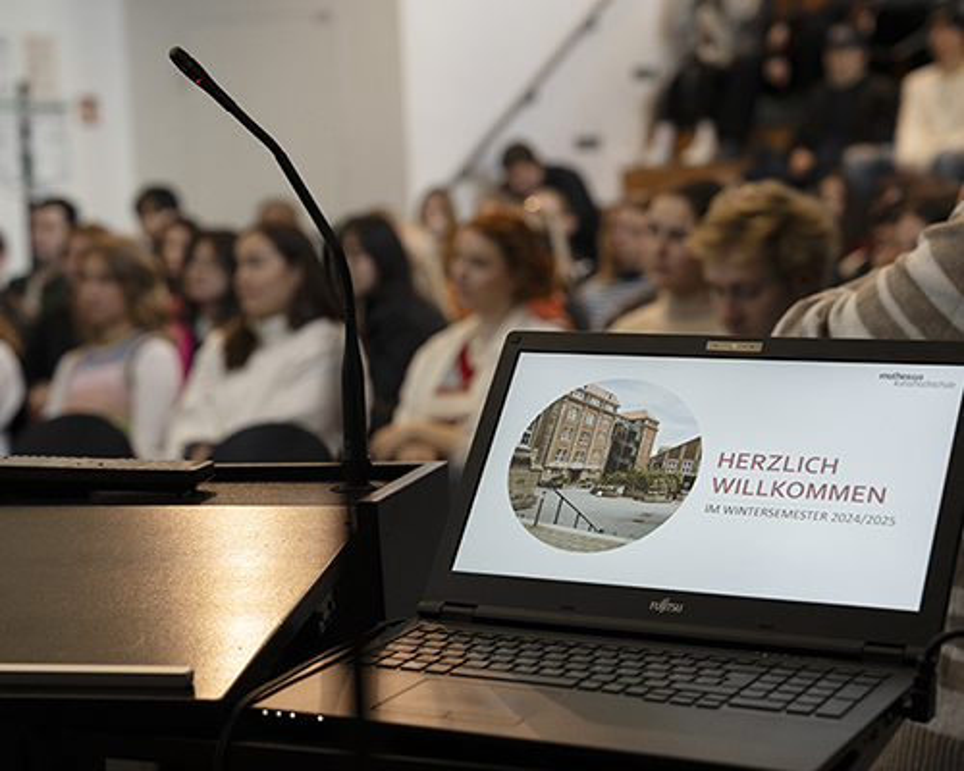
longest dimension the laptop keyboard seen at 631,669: 0.33 m
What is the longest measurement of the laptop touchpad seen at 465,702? 0.10 m
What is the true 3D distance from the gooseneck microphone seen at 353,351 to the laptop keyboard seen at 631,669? 0.37 m
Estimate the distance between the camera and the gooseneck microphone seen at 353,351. 1.55 m
